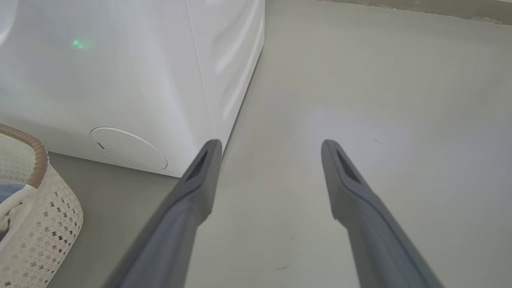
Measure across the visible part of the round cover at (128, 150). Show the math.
True size: about 10.6 cm
Opposite edges: (90, 137), (167, 163)
Size in pixels = sqrt((167 - 90)^2 + (163 - 137)^2) = 81 px
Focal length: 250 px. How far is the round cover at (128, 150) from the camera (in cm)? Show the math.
Distance from the camera = focal length * true size / size in pixels = 250 * 10.6 / 81 = 32.7 cm
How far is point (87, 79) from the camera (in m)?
0.24
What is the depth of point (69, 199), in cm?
30.2
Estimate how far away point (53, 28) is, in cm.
19.9
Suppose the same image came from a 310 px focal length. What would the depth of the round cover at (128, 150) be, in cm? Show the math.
Distance from the camera = focal length * true size / size in pixels = 310 * 10.6 / 81 = 40.6 cm
